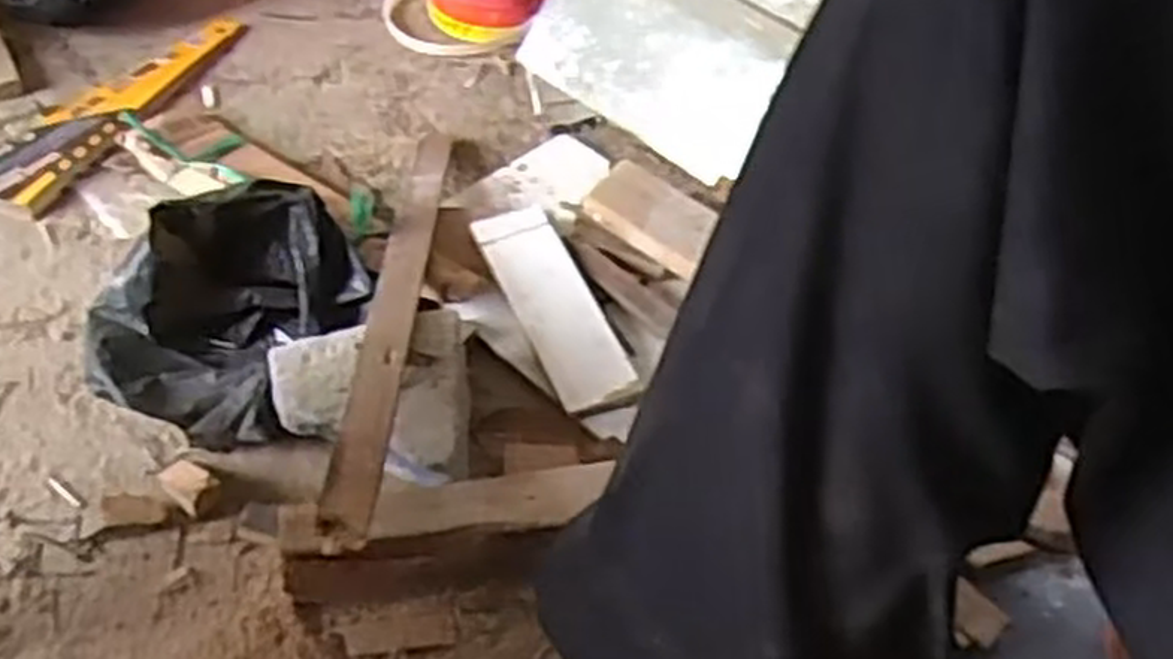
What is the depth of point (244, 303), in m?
0.77
